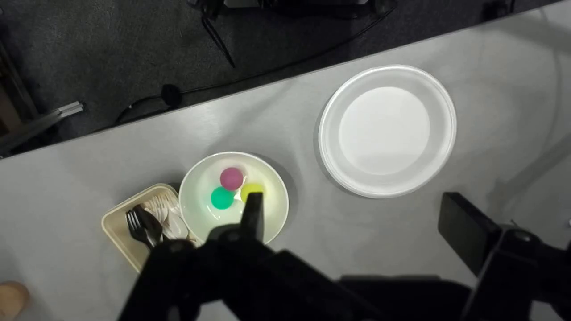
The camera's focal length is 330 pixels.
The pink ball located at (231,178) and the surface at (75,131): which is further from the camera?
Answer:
the surface at (75,131)
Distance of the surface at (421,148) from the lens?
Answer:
56.5 cm
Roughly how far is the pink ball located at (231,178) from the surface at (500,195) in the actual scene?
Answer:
48.0 cm
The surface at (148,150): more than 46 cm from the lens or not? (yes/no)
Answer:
yes
